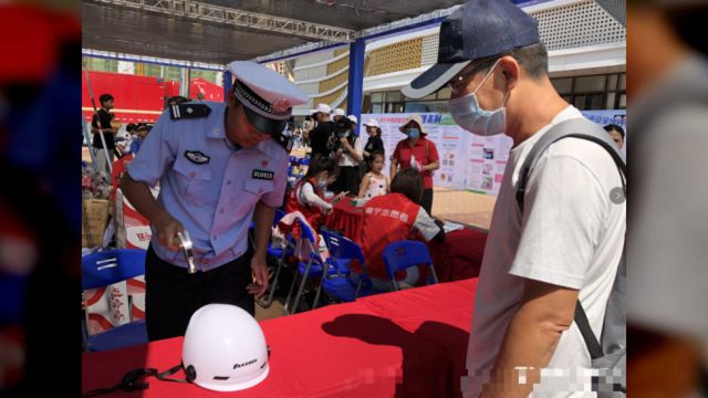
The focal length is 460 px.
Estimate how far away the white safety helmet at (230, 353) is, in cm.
134.4
